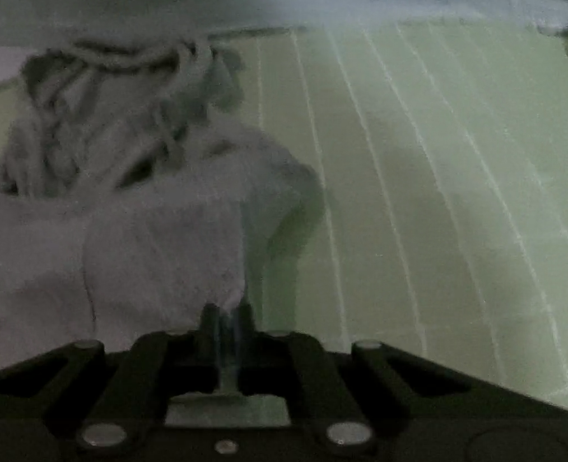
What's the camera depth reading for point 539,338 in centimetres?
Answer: Approximately 17.8 centimeters.
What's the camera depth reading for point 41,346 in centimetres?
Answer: Approximately 16.2 centimeters.
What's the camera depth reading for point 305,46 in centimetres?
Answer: Approximately 37.9 centimeters.
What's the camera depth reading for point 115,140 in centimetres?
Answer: Approximately 26.9 centimeters.
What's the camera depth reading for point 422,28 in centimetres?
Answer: Approximately 39.5 centimeters.
